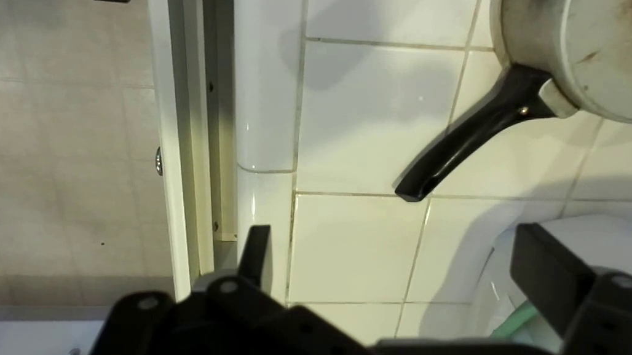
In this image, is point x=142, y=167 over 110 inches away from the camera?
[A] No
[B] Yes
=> A
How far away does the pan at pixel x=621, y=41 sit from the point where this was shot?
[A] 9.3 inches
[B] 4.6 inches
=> A
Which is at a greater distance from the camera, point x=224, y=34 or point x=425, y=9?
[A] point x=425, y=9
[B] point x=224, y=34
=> B
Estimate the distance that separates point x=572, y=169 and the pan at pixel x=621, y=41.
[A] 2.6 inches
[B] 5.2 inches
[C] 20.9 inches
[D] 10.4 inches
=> B
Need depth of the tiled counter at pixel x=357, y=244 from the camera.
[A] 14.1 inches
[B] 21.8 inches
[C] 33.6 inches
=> A
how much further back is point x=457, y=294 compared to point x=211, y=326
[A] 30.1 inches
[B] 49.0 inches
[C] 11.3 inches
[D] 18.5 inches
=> C
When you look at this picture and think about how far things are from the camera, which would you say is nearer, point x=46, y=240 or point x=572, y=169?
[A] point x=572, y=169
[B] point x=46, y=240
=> A
